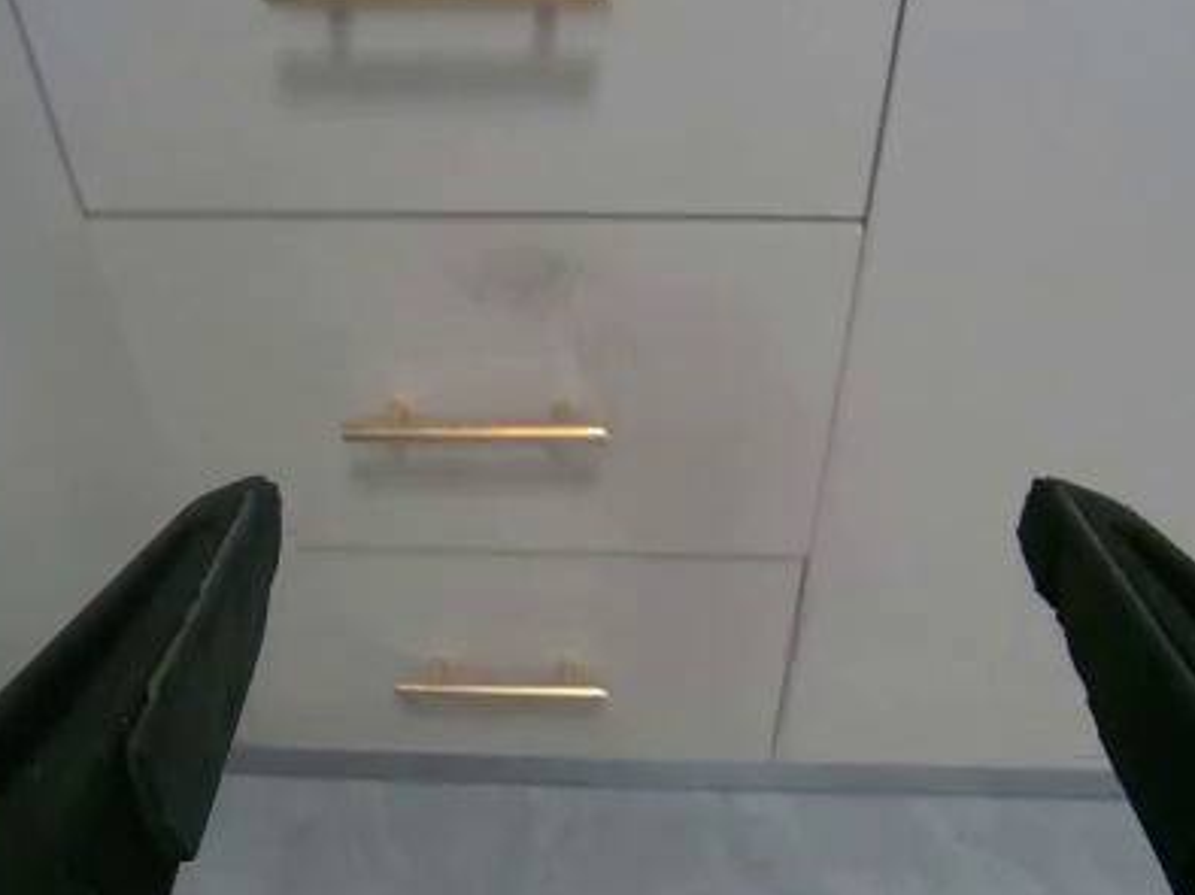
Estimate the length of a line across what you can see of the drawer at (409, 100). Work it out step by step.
Actual size ≈ 41.0 cm
Opposite edges: (50, 100), (881, 100)
Size in the image = 881 - 50 = 831 px
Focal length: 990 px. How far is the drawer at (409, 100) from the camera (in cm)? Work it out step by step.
Depth = focal length · actual size / size in the image = 990 · 41.0 / 831 = 48.8 cm
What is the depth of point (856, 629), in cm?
73.8
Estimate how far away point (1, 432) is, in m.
0.62
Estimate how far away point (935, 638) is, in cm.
74.2
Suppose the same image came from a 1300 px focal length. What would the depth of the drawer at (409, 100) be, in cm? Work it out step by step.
Depth = focal length · actual size / size in the image = 1300 · 41.0 / 831 = 64.1 cm
